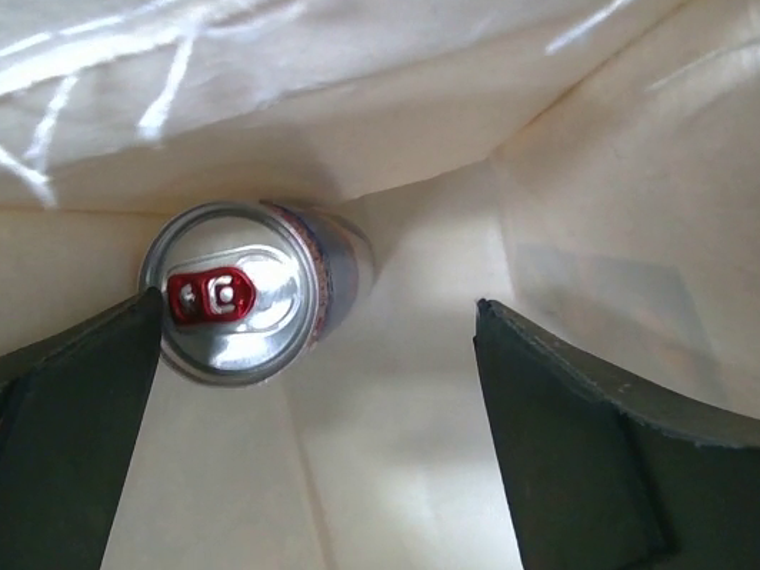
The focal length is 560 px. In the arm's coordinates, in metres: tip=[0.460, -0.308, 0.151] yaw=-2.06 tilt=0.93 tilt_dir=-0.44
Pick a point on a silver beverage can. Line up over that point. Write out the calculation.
Silver beverage can: pixel (260, 277)
Where the gripper would land: (317, 308)
Error right in the picture ≈ -0.012 m
Error up in the picture ≈ 0.008 m
Picture right, in the arm's axes = (cos(yaw), sin(yaw)) = (cos(-2.06), sin(-2.06)) = (-0.470, -0.883)
Picture up, in the arm's axes = (-sin(yaw), cos(yaw)) = (0.883, -0.470)
Move = error right × picture right + error up × picture up = -0.012 × (-0.470, -0.883) + 0.008 × (0.883, -0.470) = (0.013, 0.007) m
Goal = tip + move = (0.460, -0.308) + (0.013, 0.007) = (0.473, -0.301) m
Length of the move = √(0.013² + 0.007²) = 0.015 m
Lined up to begin with (within 0.02 m)? 0.015 < 0.02, so yes
